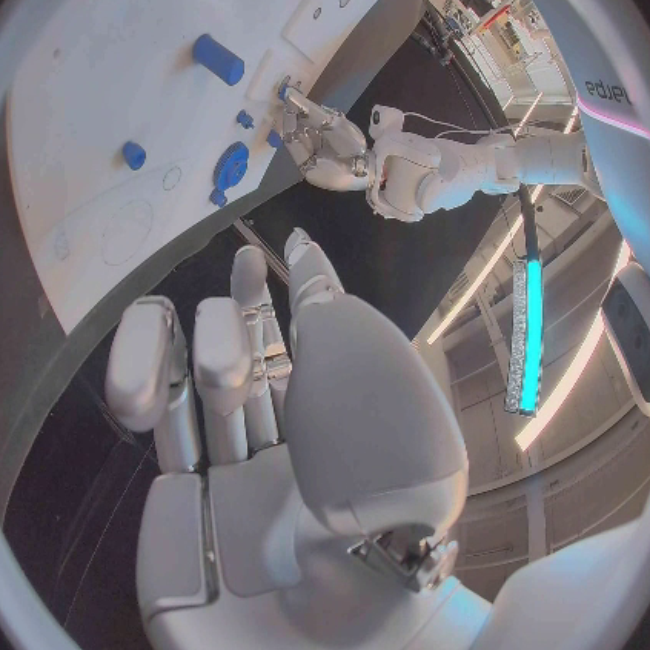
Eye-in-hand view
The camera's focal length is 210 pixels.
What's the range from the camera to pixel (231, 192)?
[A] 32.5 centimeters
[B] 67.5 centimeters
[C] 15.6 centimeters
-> A
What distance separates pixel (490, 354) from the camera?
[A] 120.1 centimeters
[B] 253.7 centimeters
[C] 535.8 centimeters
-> B
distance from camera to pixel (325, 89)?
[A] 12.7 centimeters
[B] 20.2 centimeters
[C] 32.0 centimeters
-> C
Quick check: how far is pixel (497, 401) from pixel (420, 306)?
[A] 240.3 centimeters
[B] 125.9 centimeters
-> A
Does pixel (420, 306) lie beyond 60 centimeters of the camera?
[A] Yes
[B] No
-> A
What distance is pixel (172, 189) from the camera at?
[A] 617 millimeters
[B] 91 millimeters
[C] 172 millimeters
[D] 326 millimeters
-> C
